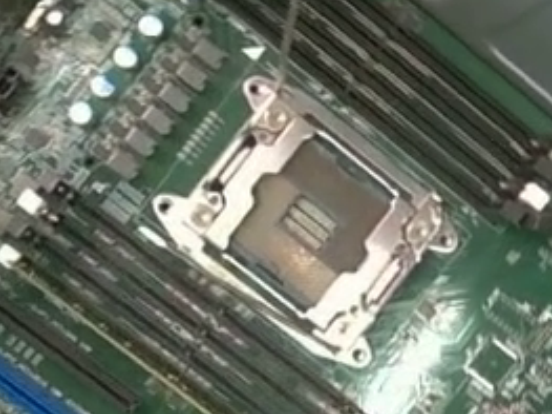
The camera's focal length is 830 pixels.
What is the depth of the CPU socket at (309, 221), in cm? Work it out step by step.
Actual size ≈ 8.2 cm
Opposite edges: (222, 156), (395, 286)
Size in pixels = √((395 − 222)² + (286 − 156)²) = 216 px
Distance from the camera = focal length × actual size / size in pixels = 830 × 8.2 / 216 = 31.5 cm
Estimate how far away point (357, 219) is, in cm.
31.4
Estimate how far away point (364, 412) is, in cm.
31.8
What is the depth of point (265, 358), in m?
0.317
